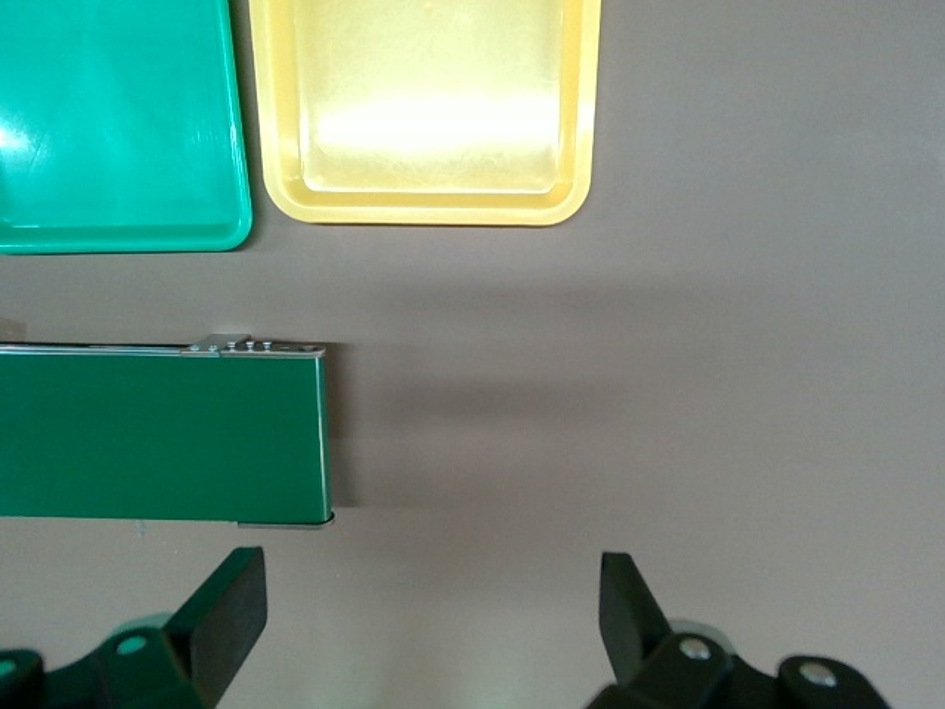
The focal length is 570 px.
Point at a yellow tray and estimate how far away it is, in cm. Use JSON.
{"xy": [411, 111], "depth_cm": 47.1}
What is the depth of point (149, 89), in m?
0.467
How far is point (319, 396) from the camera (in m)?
0.472
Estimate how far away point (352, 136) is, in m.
0.477
